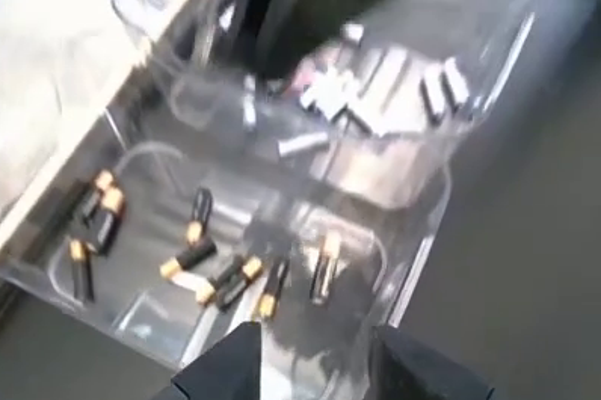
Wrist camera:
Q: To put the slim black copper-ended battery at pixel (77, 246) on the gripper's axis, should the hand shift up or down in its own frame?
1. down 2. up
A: 1
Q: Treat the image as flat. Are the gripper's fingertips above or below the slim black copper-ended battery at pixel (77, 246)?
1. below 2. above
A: 1
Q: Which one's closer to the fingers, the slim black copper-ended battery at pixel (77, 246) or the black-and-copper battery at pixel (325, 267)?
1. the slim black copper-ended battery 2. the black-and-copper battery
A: 2
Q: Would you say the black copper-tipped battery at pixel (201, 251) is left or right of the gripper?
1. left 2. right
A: 1
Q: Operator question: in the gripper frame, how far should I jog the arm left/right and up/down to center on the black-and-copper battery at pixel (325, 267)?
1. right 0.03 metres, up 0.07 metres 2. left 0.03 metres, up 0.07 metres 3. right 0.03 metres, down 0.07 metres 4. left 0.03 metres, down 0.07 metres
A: 3
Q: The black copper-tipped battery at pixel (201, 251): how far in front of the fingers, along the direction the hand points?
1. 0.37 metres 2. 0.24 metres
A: 2
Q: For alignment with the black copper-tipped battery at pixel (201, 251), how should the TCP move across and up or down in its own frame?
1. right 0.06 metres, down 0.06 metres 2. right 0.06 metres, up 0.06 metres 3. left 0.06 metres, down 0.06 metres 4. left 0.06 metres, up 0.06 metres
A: 3
